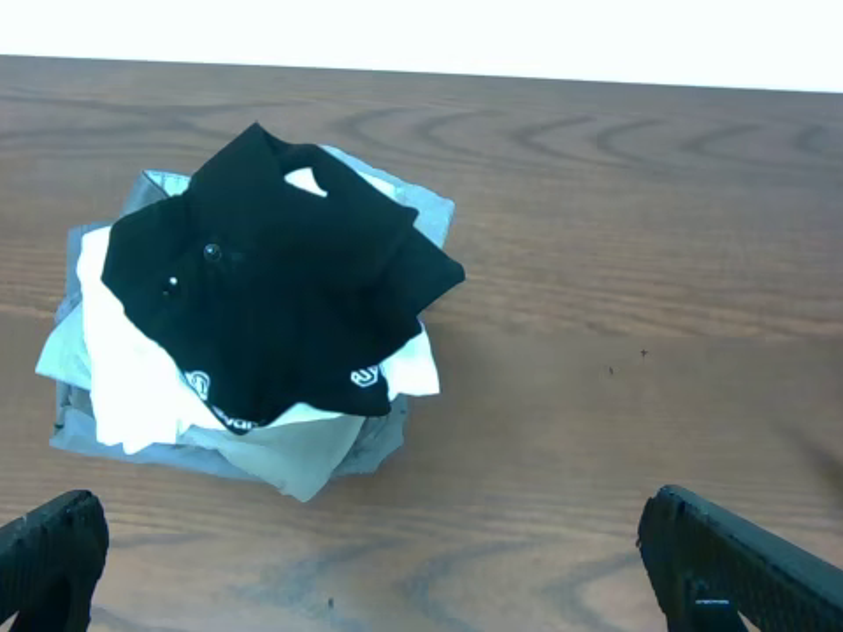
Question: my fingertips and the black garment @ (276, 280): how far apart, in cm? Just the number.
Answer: 28.8

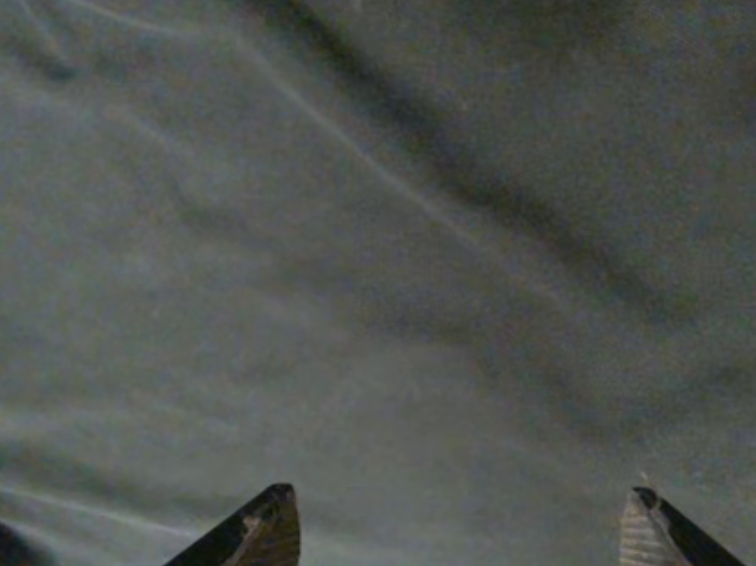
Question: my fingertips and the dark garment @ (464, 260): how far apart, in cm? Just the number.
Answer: 10.4

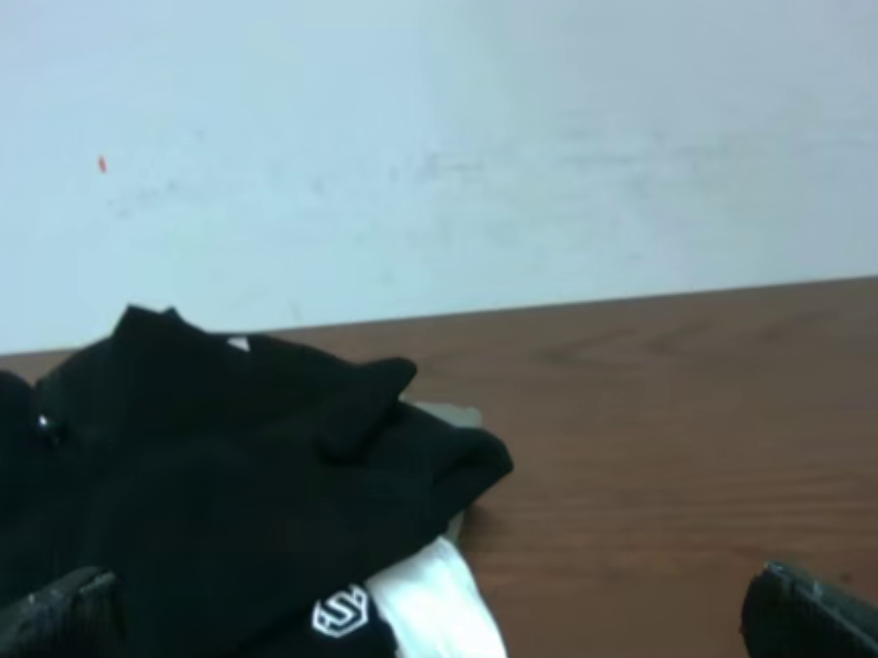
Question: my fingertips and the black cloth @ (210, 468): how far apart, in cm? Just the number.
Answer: 14.7

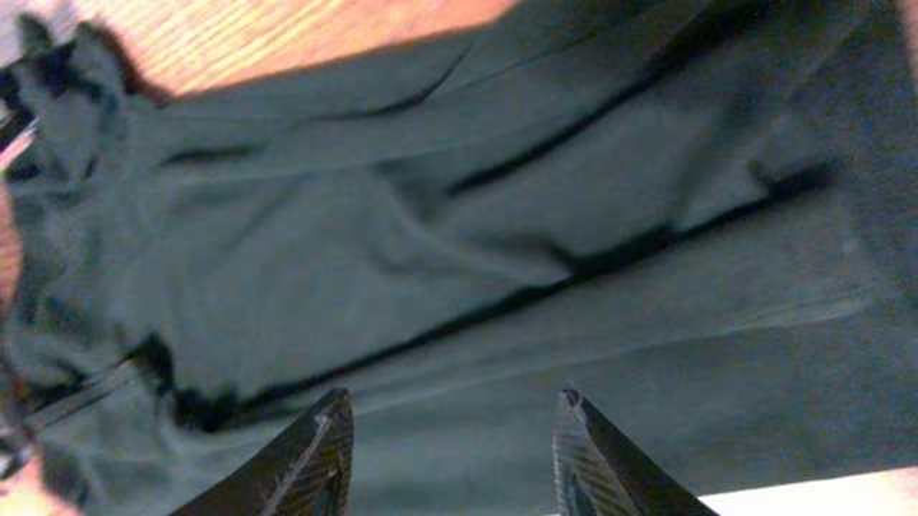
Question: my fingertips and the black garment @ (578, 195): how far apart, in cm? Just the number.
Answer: 14.5

